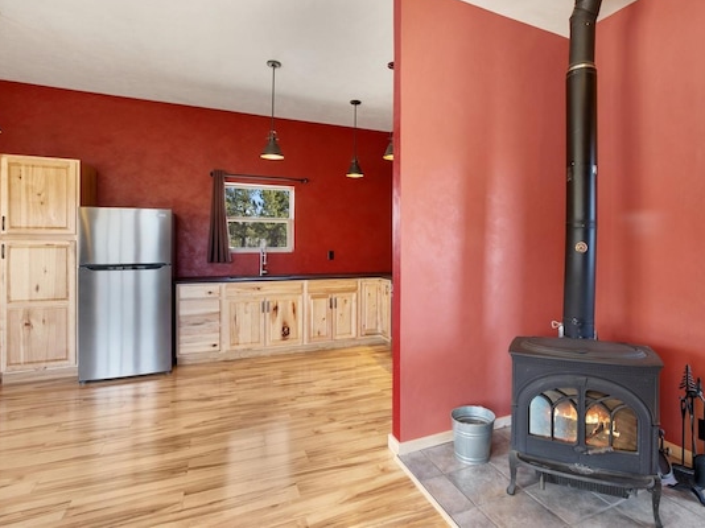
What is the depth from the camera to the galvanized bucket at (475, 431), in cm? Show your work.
Edges: (473, 405), (473, 464)
Physical span parallel to the image plane ~ 34.8 cm
Span in the image = 464 - 405 = 59 px
Focal length ~ 400 px
Distance = focal length * physical span / span in the image = 400 * 34.8 / 59 = 235.9 cm
